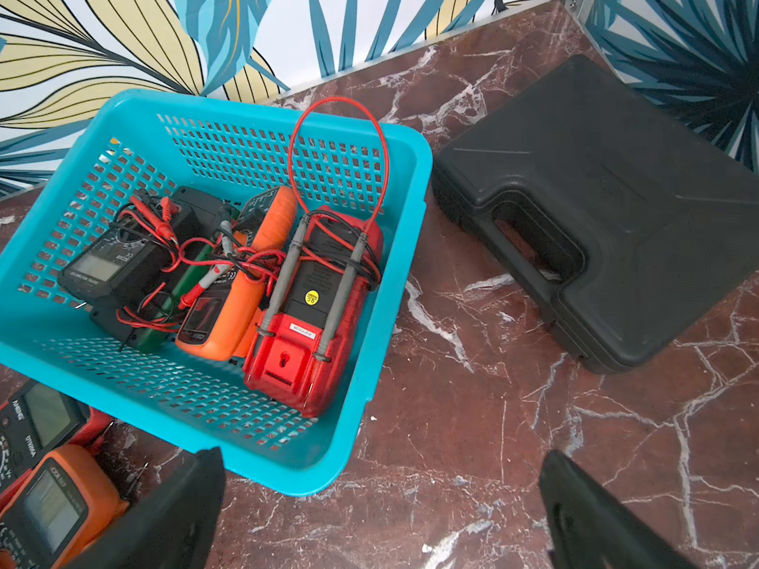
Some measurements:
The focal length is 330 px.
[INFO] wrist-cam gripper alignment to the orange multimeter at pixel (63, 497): 0.27 metres to the left and 0.19 metres down
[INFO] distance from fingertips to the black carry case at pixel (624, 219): 0.28 metres
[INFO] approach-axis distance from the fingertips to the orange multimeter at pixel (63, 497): 0.11 metres
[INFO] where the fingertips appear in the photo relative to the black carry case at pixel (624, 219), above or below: below
